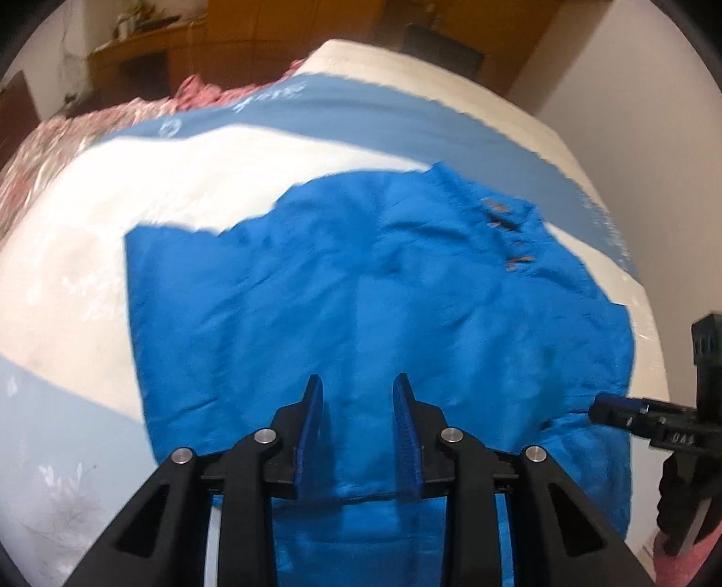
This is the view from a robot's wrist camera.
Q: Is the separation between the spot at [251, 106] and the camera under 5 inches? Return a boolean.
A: False
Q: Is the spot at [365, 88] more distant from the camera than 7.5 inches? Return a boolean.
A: True
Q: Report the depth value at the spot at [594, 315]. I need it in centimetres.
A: Estimated at 29.9 centimetres.
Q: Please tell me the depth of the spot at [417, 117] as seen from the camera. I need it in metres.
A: The depth is 0.410 metres.
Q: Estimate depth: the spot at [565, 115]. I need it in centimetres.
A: Roughly 117.8 centimetres.
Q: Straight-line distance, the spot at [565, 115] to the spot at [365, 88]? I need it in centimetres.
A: The distance is about 166.8 centimetres.
